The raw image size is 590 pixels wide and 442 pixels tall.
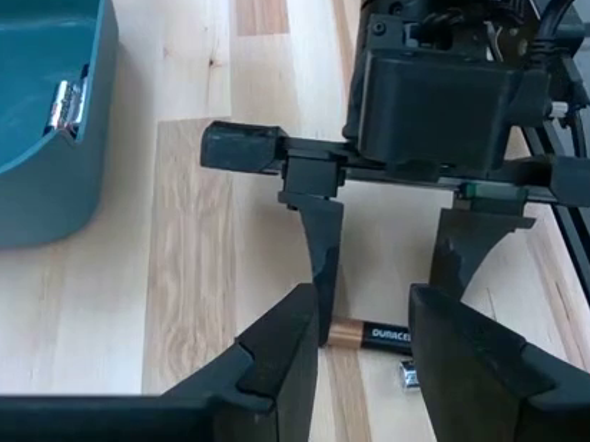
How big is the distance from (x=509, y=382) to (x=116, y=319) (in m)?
0.219

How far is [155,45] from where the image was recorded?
334 mm

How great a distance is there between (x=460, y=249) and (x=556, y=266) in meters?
0.083

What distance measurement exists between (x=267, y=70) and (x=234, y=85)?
0.026 m

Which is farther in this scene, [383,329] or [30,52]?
[30,52]

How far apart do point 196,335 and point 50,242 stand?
0.100 meters

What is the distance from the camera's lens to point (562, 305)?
0.240 meters

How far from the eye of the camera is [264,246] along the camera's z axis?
0.851 ft

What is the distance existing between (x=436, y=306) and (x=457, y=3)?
0.151 meters

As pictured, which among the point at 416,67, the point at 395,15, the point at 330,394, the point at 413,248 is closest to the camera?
the point at 416,67

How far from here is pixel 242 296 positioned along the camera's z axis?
24.6 cm

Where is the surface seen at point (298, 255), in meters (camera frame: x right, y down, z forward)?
(0.002, 0.019, 0.257)

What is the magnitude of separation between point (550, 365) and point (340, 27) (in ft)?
1.053

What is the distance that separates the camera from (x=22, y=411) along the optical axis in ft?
0.117

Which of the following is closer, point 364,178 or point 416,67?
point 416,67

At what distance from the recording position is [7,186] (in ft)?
0.648

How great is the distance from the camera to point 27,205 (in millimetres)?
216

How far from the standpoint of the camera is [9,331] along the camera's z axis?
0.239 metres

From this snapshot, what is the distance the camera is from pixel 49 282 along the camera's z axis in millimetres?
251

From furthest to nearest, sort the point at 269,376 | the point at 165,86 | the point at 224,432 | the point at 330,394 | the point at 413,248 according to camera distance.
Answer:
1. the point at 165,86
2. the point at 413,248
3. the point at 330,394
4. the point at 269,376
5. the point at 224,432

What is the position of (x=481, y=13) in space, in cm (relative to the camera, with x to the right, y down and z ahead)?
(7.7, -8.5, 18.7)

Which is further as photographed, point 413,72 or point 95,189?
point 95,189

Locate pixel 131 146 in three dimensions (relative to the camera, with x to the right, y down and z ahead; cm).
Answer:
(-10.1, -4.6, 29.3)
